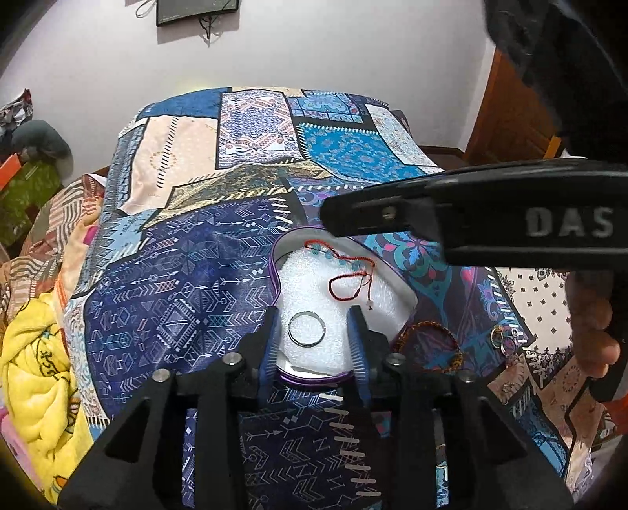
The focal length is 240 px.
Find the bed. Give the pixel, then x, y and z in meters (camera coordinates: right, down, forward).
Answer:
(196, 275), at (-0.084, 0.016, 0.156)

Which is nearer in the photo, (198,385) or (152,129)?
(198,385)

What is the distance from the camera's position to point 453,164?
172.1cm

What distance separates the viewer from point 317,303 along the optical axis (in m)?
0.145

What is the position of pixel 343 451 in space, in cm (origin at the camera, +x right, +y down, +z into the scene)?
(1.6, 11.5, 10.3)

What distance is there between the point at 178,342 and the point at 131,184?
0.324 meters

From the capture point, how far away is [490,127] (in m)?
1.373

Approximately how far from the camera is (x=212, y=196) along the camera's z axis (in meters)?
0.236

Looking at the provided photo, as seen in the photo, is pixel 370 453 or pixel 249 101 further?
pixel 249 101

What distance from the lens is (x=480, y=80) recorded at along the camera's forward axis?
1247 millimetres

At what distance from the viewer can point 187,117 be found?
1.386ft

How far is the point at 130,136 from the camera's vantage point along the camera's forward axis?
0.349 meters

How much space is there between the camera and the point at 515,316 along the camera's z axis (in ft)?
0.598

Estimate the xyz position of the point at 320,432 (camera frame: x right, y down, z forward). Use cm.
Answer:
(0.3, 10.5, 11.2)

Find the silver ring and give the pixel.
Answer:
(306,328)

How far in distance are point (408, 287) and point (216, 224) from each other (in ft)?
0.497

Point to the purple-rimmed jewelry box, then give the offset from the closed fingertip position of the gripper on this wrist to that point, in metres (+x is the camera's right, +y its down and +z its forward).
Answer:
(275, 275), offset (-0.024, -0.021, 0.013)

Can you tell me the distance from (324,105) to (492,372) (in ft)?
2.130

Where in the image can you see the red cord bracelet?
(347, 283)

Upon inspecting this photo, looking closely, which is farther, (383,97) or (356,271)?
(383,97)

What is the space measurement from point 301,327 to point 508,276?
9.66 inches
